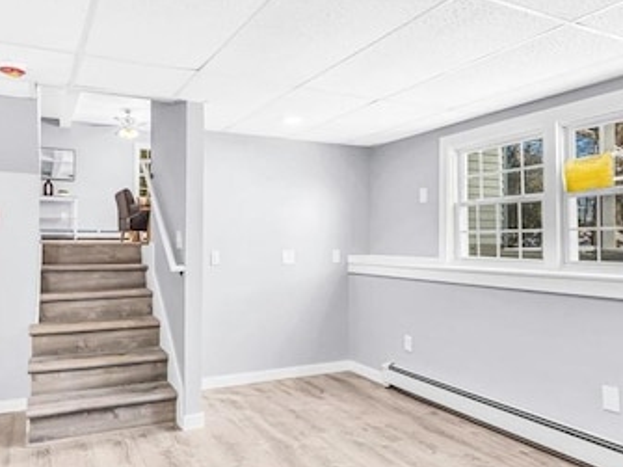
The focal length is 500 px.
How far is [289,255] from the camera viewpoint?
4913 millimetres

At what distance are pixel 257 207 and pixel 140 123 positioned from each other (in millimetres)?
1929

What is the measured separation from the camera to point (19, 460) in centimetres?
290

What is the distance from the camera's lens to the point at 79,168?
237 inches

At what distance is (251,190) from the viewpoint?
471cm

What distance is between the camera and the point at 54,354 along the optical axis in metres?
3.57

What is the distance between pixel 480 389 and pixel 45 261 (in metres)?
3.67

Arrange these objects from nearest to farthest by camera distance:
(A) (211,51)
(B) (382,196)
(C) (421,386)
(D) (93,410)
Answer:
(A) (211,51) → (D) (93,410) → (C) (421,386) → (B) (382,196)

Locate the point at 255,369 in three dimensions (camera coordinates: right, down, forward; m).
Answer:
(-0.55, 1.28, 4.74)

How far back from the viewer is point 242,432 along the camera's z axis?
3.50 meters

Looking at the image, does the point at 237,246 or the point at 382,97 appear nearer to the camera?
the point at 382,97

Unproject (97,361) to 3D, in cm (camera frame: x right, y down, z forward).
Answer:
(-157, 93, 354)

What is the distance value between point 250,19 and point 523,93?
6.95ft

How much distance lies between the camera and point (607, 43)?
267cm

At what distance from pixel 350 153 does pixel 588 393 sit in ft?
9.86

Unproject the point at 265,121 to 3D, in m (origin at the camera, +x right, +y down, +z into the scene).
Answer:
(-0.41, -0.95, 4.23)

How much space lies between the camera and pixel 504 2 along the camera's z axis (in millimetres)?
2180

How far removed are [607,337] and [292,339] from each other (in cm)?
266

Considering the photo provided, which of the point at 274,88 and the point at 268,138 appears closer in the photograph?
the point at 274,88

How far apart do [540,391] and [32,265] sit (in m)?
3.76

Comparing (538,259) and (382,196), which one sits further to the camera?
(382,196)

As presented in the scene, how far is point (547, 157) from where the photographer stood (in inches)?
144

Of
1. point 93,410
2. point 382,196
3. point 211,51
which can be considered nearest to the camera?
point 211,51
